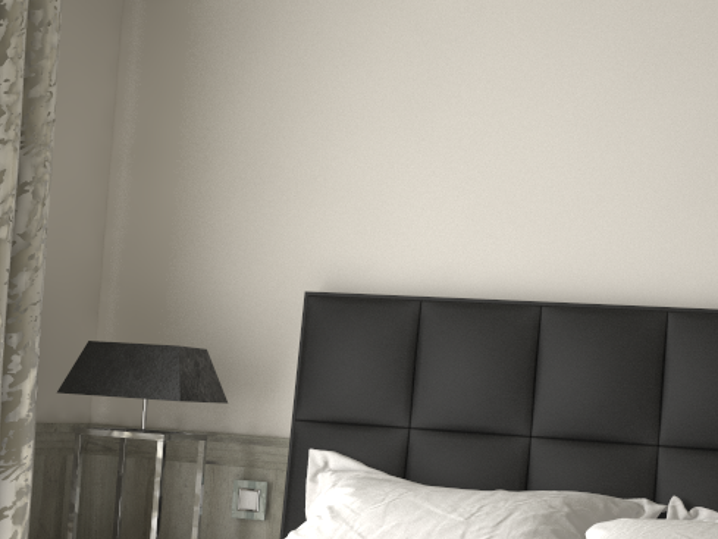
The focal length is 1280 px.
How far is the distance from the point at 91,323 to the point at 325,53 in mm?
1244

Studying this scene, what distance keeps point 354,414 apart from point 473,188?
32.6 inches

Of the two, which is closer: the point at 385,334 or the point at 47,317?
the point at 385,334

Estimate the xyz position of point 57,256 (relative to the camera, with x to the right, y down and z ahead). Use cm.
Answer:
(-99, -4, 447)

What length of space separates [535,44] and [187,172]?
1.30 metres

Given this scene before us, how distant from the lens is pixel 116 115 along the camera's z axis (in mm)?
4744

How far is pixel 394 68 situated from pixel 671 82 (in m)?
0.94

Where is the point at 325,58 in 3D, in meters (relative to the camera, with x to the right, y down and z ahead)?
(-0.10, -0.71, 4.45)

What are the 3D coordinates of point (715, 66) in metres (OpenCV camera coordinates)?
(1.11, -0.63, 3.93)

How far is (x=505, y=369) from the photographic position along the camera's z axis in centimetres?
394

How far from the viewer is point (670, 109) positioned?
397cm

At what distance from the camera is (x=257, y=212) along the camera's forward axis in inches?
177

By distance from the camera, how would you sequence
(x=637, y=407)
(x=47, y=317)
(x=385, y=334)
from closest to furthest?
(x=637, y=407), (x=385, y=334), (x=47, y=317)

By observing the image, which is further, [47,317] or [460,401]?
[47,317]

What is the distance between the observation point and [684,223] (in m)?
3.91

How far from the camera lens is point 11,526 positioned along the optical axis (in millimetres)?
4014

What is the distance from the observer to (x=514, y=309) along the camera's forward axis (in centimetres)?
399

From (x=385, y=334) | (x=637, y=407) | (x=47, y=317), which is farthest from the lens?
(x=47, y=317)

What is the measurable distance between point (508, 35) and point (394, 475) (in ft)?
4.82

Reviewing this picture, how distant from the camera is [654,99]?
13.1 feet

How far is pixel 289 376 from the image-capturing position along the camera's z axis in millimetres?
4366

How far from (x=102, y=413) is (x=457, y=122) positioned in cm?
161
